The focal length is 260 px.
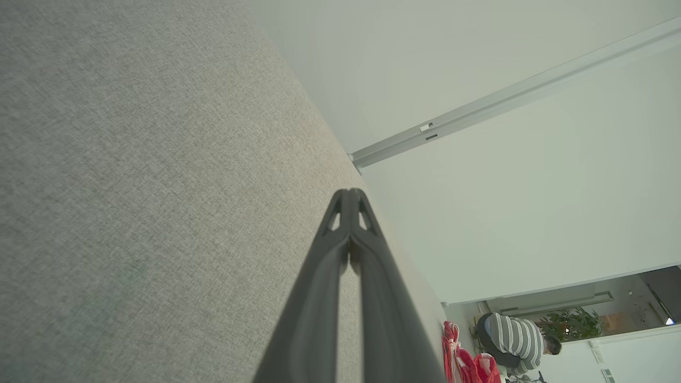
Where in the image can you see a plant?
(572, 323)

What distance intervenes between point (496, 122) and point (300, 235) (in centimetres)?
67.4

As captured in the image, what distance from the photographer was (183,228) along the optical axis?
155mm

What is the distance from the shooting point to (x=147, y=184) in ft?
0.48

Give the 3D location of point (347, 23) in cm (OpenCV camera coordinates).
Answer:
(1.6, -35.9, 57.6)

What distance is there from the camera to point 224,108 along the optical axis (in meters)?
0.22

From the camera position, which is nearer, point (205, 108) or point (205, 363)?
point (205, 363)

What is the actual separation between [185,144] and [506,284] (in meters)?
1.37

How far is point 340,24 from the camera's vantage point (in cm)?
57.9

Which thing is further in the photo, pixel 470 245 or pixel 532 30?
pixel 470 245

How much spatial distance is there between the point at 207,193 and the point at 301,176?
0.381ft

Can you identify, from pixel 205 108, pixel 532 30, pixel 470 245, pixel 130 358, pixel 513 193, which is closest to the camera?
pixel 130 358

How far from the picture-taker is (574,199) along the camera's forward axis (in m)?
0.81

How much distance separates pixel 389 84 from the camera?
654 mm

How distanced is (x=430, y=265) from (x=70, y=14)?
120.9 centimetres

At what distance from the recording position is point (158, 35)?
0.18 metres

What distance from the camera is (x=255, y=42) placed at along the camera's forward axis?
0.30 m

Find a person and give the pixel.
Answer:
(513, 338)

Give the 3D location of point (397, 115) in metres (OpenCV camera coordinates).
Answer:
(0.155, -0.184, 0.705)
